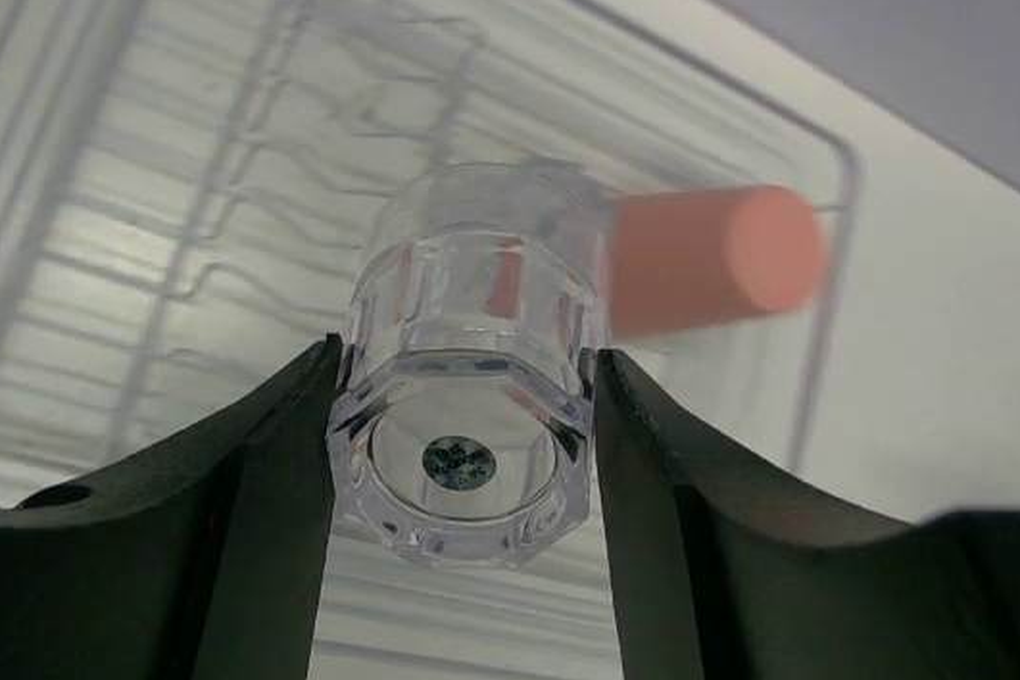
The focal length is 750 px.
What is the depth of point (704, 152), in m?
0.521
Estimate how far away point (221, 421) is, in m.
0.102
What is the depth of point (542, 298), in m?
0.144
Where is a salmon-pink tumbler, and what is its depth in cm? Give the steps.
Location: (700, 256)
Endpoints: (613, 269), (824, 243)
Size in pixels = √((824 − 613)² + (269 − 243)²) = 213 px
Physical size ≈ 10.5 cm
Distance = focal length × physical size / size in pixels = 750 × 10.5 / 213 = 37.0 cm
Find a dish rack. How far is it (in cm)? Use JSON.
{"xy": [246, 41], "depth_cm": 40.3}
